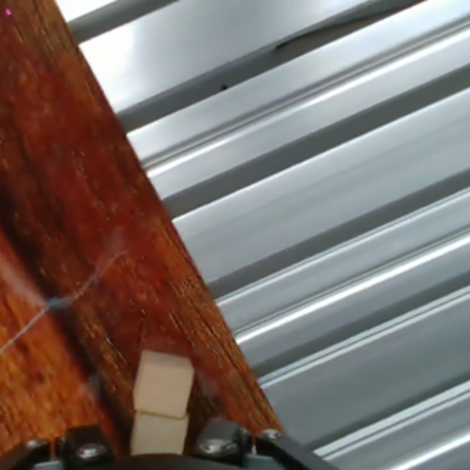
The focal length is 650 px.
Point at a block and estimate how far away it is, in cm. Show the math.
Pixel: (166, 371)
Endpoints: (157, 414), (169, 355)
Size in pixels = √((169 − 157)² + (414 − 355)²) = 60 px
Real size ≈ 2.3 cm
Depth = focal length × real size / size in pixels = 650 × 2.3 / 60 = 24.9 cm
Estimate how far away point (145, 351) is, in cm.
26.7
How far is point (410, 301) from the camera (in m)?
0.28
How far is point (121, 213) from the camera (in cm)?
26.7
